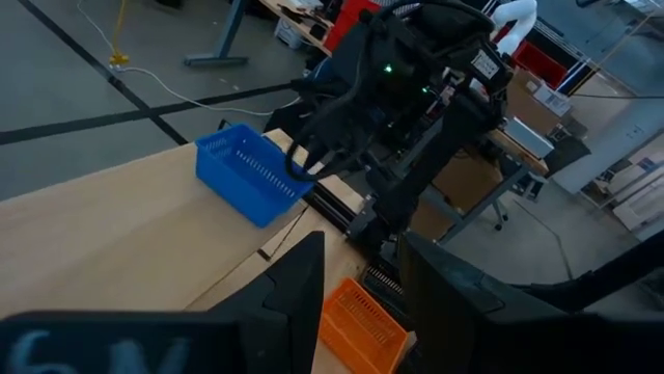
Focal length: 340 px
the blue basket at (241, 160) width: 151 mm.
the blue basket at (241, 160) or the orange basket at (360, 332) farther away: The orange basket.
